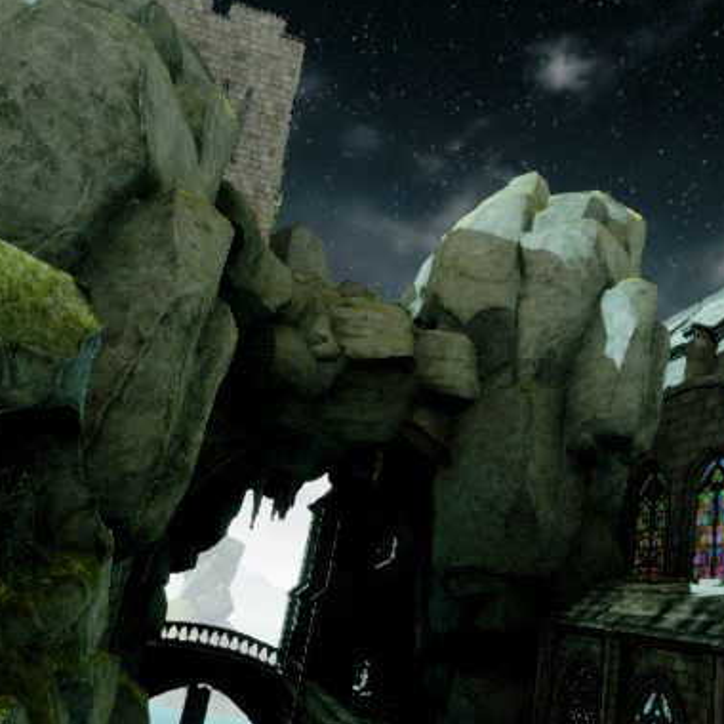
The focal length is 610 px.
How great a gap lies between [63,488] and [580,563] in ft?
58.6

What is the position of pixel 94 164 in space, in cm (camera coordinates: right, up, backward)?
(-417, 301, -942)

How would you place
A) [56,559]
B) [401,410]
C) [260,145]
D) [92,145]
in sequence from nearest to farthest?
[56,559] < [92,145] < [401,410] < [260,145]

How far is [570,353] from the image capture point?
21.9 meters

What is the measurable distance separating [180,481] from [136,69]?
6740 millimetres

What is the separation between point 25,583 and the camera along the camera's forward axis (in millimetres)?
5402

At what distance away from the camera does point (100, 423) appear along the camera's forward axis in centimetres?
811

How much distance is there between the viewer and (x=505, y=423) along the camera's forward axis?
67.7 ft

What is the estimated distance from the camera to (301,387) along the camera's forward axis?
1962cm

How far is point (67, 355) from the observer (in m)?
5.50

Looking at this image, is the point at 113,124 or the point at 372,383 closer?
the point at 113,124

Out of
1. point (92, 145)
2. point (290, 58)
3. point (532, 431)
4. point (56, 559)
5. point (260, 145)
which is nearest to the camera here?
point (56, 559)

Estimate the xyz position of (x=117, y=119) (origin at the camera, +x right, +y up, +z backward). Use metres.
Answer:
(-3.88, 3.77, -9.69)

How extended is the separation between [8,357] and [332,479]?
22.0 meters

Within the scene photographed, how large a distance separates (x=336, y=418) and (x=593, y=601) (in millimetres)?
9812

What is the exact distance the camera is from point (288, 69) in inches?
1043

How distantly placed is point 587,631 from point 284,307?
12.9m

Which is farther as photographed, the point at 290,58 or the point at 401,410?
the point at 290,58

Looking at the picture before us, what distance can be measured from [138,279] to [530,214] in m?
20.2

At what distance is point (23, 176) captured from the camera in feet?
28.7

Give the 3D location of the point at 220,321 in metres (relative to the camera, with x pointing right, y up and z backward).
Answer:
(-2.66, 0.72, -11.20)

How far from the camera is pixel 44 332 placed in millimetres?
5421

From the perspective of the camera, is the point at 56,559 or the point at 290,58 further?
the point at 290,58
